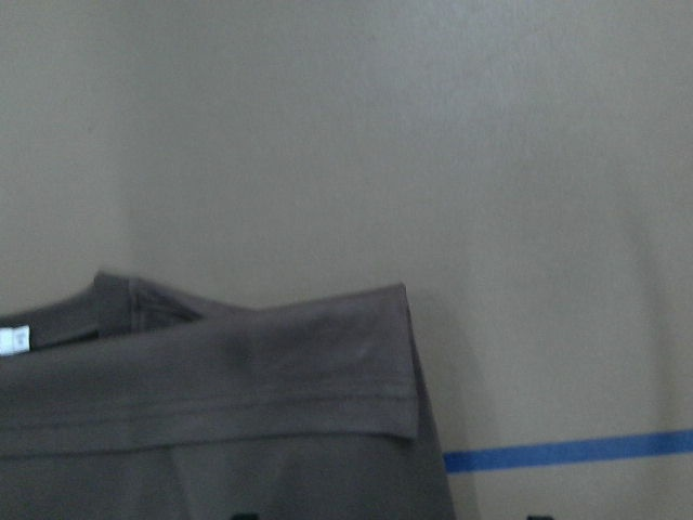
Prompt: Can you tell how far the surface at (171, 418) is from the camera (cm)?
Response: around 23.6 centimetres

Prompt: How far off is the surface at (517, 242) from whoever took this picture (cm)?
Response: around 22.2 centimetres

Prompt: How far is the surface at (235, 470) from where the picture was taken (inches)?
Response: around 9.1 inches

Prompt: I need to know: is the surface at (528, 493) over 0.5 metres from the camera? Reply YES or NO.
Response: NO

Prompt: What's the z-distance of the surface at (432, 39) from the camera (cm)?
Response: around 22.9 centimetres

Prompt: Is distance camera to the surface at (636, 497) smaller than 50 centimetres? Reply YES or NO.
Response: YES

